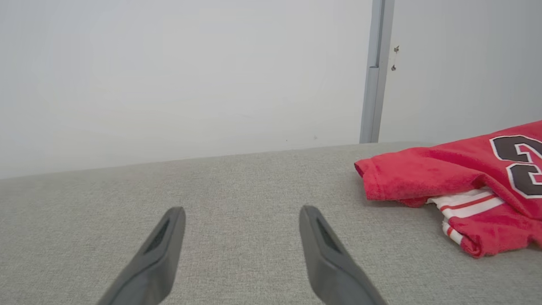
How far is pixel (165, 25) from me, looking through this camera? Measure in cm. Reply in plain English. The range from the camera to pixel (165, 25) is 53.2 cm.
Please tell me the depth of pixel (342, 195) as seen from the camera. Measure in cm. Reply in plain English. Looking through the camera, pixel (342, 195) is about 33.5 cm away.
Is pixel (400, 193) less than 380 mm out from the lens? yes
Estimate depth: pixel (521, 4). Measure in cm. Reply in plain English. The camera sees pixel (521, 4) at a depth of 63.7 cm.
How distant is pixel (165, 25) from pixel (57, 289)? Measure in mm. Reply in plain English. Pixel (165, 25) lies at a distance from pixel (57, 289) of about 484 mm.
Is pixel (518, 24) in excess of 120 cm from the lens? no
